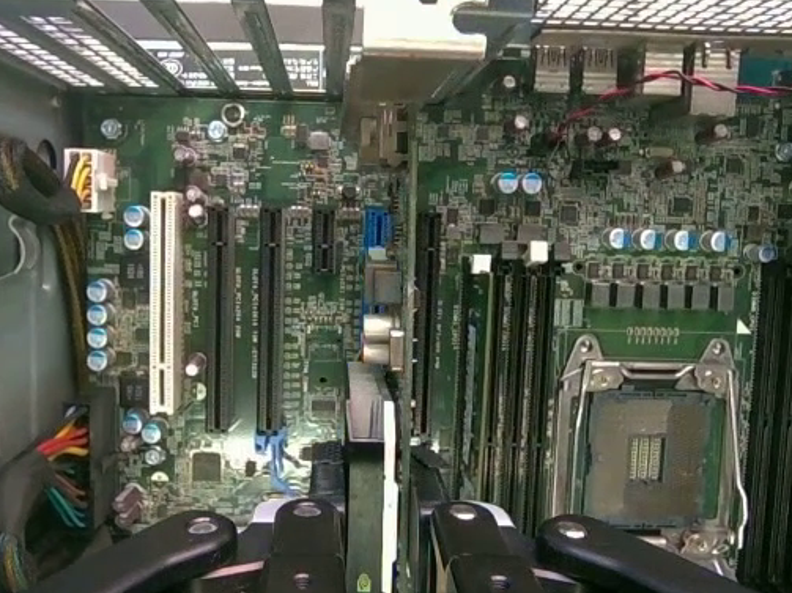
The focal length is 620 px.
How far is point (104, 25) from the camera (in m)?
0.16
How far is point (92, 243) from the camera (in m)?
0.24
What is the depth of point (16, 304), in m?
0.21
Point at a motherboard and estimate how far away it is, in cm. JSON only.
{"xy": [317, 200], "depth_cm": 24.7}
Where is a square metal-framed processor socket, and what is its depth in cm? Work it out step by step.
Pixel: (647, 438)
Opposite edges: (554, 441), (737, 446)
Apparent span = sqrt((737 - 554)^2 + (446 - 441)^2) = 183 px
Actual span ≈ 7.8 cm
Depth = focal length * actual span / apparent span = 620 * 7.8 / 183 = 26.4 cm
